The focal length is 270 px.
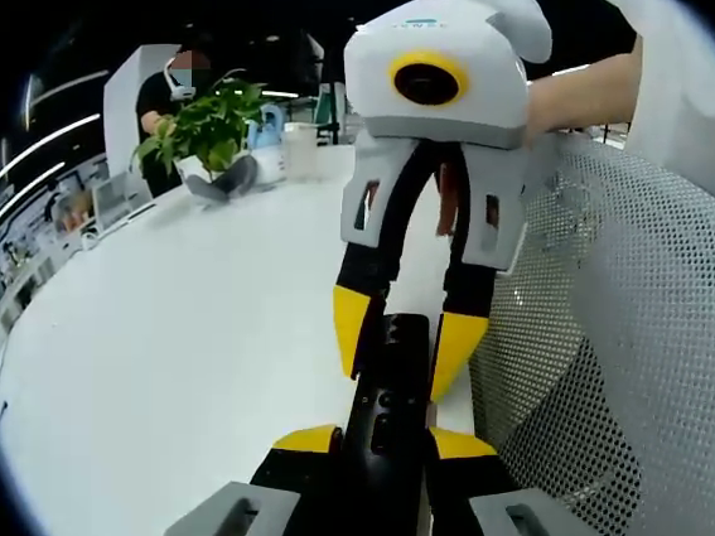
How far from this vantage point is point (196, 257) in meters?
0.313

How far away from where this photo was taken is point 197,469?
0.310ft

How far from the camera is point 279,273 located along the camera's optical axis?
0.259 m

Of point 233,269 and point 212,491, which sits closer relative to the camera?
point 212,491

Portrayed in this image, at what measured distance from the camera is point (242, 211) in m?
0.458

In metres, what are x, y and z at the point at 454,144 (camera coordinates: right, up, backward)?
(0.045, 0.061, -0.113)

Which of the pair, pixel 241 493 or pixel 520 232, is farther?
pixel 520 232

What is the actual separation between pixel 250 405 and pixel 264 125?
62.1 centimetres

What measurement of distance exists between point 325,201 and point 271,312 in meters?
0.290

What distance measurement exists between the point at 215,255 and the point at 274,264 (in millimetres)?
102

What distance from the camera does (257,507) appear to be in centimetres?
4.4

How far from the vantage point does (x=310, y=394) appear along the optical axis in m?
0.141

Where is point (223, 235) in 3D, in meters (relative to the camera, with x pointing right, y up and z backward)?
(-0.202, 0.053, -0.366)

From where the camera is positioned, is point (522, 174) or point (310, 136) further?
point (310, 136)

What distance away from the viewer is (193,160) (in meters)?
0.519

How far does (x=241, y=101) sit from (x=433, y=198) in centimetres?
50.5

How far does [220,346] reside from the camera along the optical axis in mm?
177

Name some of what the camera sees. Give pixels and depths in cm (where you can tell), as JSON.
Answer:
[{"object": "long white table", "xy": [186, 338], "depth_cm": 18.5}, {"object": "mesh chair", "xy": [626, 349]}, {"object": "potted plant", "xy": [209, 130], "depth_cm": 49.0}]
